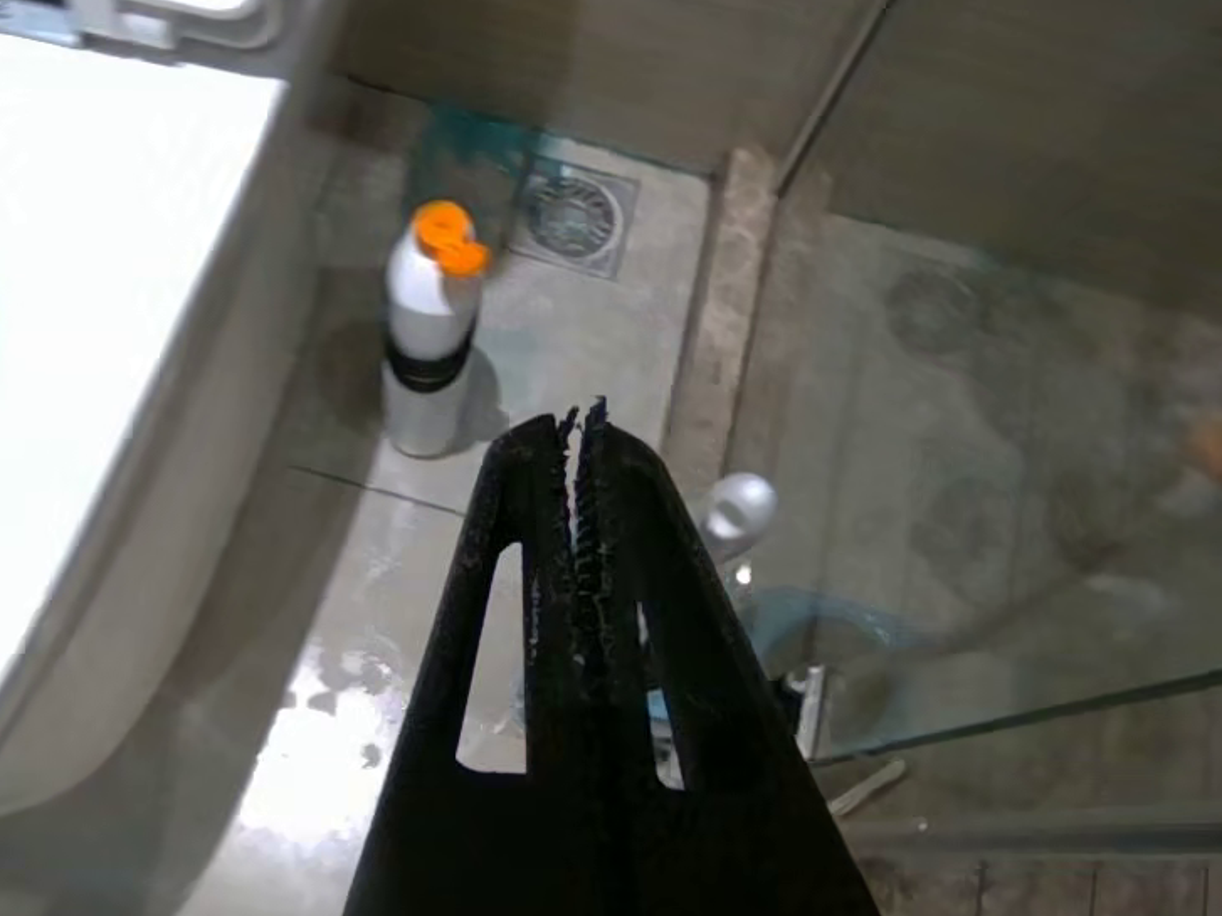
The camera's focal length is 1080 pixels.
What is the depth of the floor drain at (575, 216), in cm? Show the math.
Actual size ~ 9.5 cm
Edge pixels: (520, 201), (625, 231)
Size in the image = sqrt((625 - 520)**2 + (231 - 201)**2) = 109 px
Distance = focal length * actual size / size in the image = 1080 * 9.5 / 109 = 94.1 cm
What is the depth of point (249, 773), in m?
0.778
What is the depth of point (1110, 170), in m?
0.777
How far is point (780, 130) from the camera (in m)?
0.869
